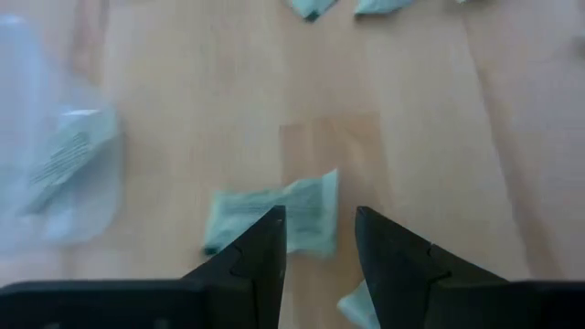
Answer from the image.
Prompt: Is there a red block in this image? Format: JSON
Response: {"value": false}

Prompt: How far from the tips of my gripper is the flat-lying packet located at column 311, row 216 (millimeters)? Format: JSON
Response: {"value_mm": 4}

